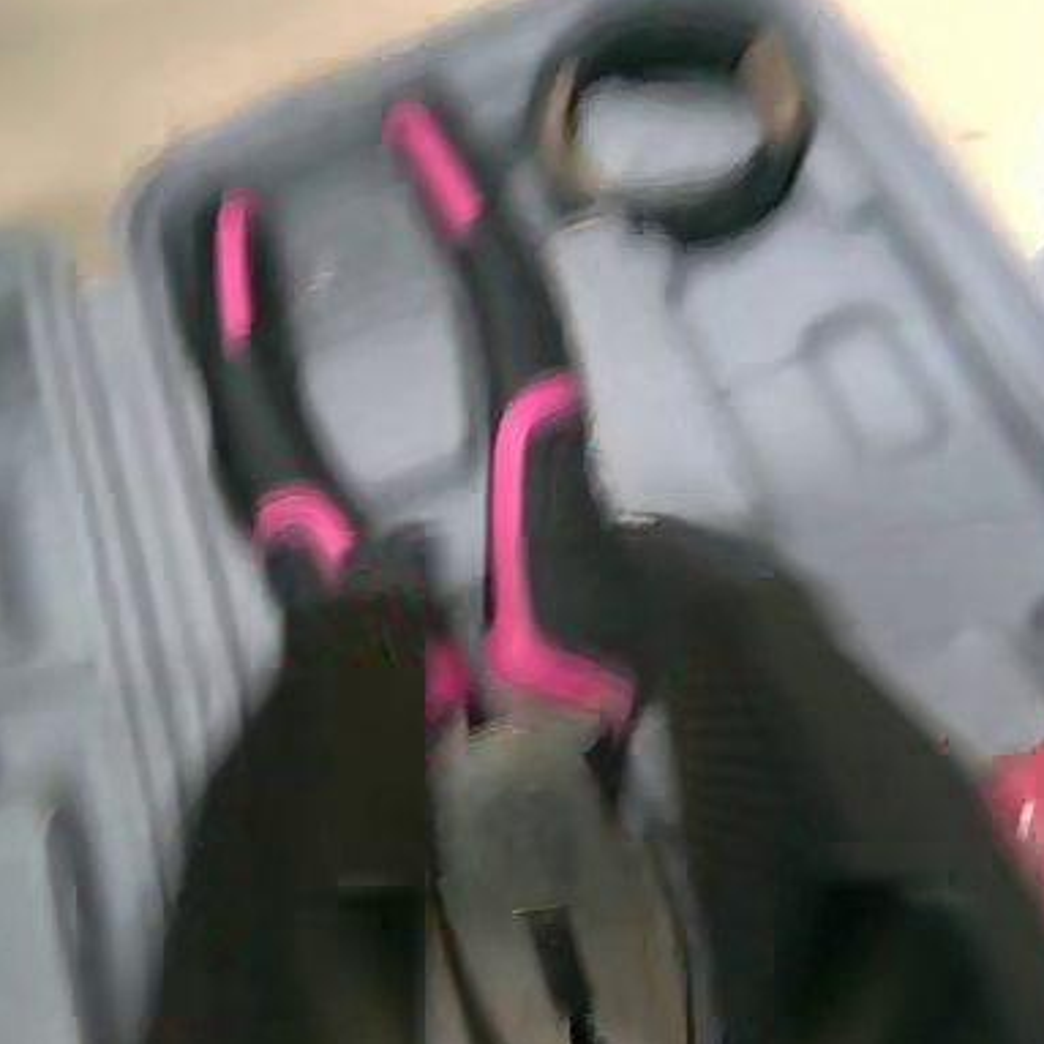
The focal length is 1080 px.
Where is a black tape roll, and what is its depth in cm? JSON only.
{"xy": [647, 42], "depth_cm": 17.3}
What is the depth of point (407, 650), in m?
0.08
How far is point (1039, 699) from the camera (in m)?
0.12
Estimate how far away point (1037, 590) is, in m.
0.14
